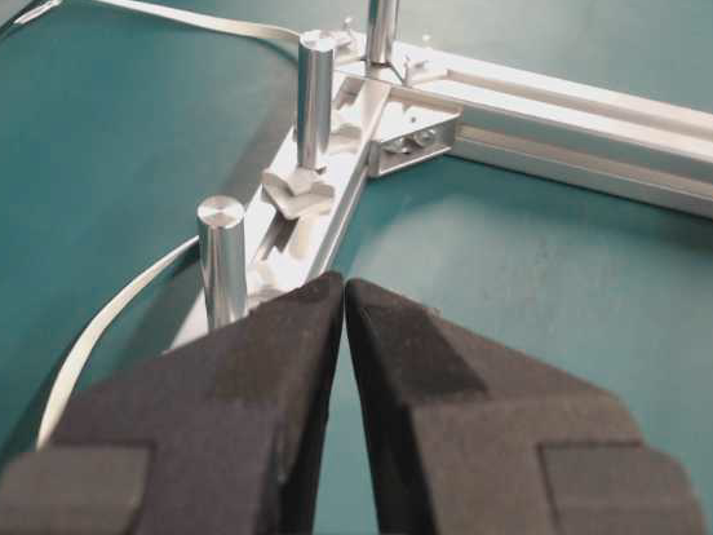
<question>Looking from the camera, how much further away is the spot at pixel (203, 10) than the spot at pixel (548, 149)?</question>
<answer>2.8 inches.</answer>
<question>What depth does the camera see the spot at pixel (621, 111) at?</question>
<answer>13.1 inches.</answer>
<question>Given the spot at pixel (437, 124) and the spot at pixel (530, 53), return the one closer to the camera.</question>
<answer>The spot at pixel (437, 124).</answer>
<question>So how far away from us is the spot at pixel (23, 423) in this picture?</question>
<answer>9.7 inches.</answer>
